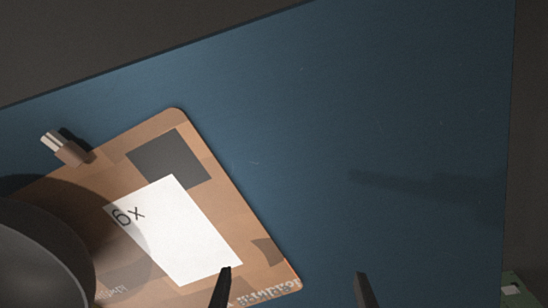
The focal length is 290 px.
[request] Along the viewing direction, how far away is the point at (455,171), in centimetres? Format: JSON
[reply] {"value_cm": 25.8}
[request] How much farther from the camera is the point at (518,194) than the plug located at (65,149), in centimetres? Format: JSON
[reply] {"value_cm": 100.8}
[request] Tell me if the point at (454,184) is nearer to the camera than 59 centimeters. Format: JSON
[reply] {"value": true}
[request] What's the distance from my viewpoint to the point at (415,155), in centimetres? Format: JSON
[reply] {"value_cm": 25.2}
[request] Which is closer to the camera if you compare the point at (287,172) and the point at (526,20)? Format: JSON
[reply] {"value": "point at (287,172)"}
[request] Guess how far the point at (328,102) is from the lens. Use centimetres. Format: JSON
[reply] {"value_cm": 23.3}
